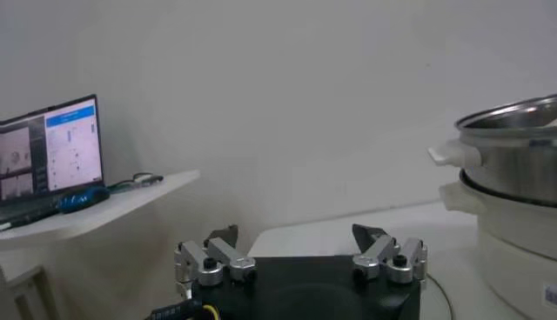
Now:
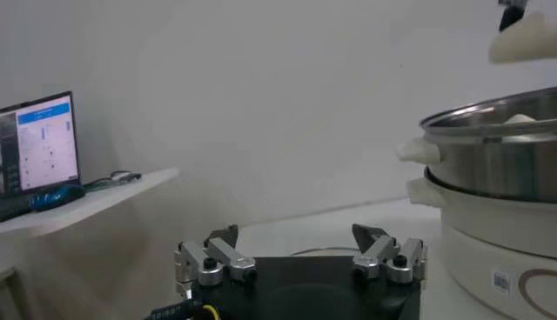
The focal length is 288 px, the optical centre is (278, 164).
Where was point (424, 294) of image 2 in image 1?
[460, 306]
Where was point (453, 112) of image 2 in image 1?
[492, 112]
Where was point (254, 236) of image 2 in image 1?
[275, 240]
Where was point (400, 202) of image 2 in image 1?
[428, 206]
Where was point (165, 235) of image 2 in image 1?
[185, 237]
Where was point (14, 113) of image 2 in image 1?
[42, 116]
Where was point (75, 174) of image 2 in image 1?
[99, 175]
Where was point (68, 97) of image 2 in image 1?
[93, 100]
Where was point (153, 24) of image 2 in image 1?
[175, 27]
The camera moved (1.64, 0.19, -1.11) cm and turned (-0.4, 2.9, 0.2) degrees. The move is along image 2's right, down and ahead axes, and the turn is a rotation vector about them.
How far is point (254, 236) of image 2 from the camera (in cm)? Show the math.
Match in image 1: (275, 240)
Lens distortion: small
Without the rotation = (275, 240) rotated by (0.4, -2.9, -0.2) degrees = (261, 238)
Shift in x = 261 - 254 = 7 px, too small to triangulate
Depth by eye ≈ 71.8 cm
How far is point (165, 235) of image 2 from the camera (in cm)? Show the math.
Match in image 1: (185, 237)
Lens distortion: small
Without the rotation = (185, 237) rotated by (0.4, -2.9, -0.2) degrees = (169, 237)
Shift in x = 169 - 165 = 4 px, too small to triangulate
Depth by eye ≈ 87.9 cm
